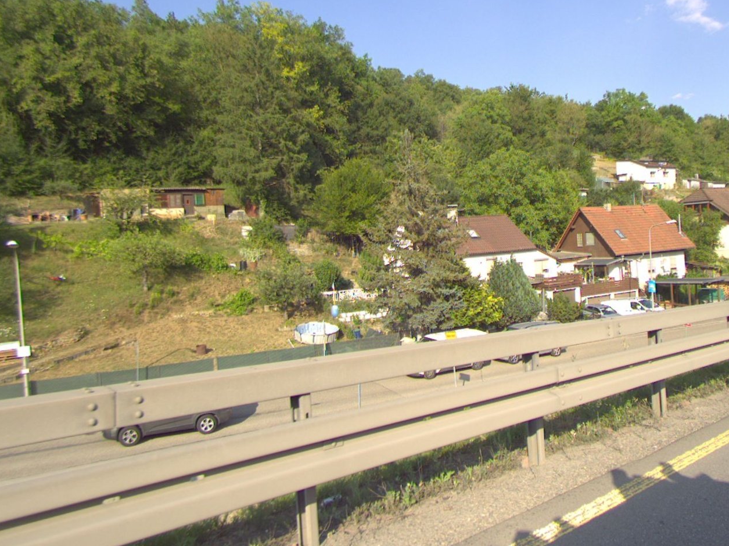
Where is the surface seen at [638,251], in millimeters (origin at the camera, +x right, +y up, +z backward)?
(25444, 1911, -52069)

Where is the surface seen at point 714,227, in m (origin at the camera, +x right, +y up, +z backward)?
(34.49, 4.34, -54.72)

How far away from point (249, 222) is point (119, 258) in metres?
13.4

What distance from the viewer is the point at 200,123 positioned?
77.3 meters

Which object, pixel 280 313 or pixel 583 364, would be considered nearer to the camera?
pixel 583 364

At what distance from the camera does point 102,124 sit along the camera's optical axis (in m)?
55.7

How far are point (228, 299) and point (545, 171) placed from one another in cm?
3658

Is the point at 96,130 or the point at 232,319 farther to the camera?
the point at 96,130

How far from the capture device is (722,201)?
191 ft

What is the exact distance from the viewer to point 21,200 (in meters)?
50.8

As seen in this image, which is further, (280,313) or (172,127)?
(172,127)

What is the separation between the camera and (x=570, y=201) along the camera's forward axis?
2410 inches

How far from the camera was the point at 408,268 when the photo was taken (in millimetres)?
33162

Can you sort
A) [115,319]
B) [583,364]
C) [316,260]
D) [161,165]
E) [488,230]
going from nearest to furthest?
[583,364], [115,319], [316,260], [488,230], [161,165]

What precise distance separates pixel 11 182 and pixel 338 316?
31304mm

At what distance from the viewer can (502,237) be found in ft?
154

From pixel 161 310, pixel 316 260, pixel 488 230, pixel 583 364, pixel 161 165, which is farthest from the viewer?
pixel 161 165

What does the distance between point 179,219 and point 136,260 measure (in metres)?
14.4

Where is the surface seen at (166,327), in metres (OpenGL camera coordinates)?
(-12.69, -3.35, -38.18)

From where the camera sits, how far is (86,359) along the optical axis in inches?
1314

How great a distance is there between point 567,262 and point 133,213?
39.5m

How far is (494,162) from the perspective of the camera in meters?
59.8

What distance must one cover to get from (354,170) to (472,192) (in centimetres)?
1396
